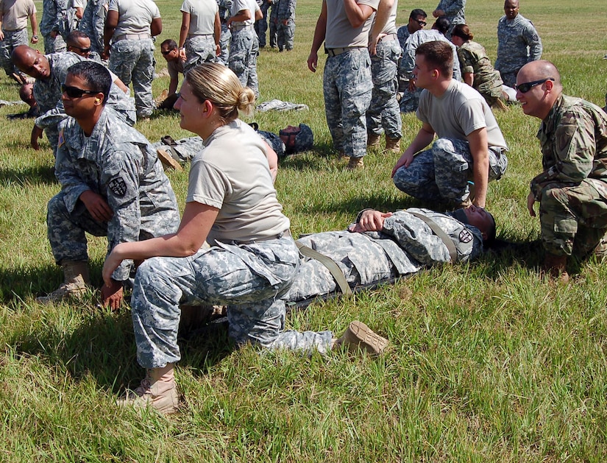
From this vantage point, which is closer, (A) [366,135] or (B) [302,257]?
(B) [302,257]

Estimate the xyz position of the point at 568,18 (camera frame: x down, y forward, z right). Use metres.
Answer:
(-11.55, 34.03, 14.39)

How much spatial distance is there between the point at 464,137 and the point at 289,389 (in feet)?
11.0

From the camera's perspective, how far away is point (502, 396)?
2.91m

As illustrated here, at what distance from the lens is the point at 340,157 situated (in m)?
7.47

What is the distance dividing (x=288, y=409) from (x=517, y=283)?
1.92 meters

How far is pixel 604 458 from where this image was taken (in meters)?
2.55

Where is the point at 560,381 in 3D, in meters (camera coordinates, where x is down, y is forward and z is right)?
(0.72, 3.02, 1.24)

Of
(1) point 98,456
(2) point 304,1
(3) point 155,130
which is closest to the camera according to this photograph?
(1) point 98,456

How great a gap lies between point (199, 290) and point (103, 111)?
1612 mm

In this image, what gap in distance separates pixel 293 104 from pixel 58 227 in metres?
6.98

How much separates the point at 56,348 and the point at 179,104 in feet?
4.74

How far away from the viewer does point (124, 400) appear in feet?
9.50

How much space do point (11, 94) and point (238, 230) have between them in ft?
36.7

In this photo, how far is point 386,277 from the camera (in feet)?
13.6

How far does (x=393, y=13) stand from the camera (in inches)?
309

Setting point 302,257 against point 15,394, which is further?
point 302,257

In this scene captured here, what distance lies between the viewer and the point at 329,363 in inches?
126

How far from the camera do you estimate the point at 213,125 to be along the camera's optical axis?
2.97 meters

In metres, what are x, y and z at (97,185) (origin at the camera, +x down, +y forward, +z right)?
(-0.29, 3.98, -1.31)

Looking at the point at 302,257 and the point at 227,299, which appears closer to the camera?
the point at 227,299

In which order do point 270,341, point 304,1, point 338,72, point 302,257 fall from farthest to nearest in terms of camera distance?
point 304,1 > point 338,72 > point 302,257 > point 270,341

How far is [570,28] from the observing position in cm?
2841
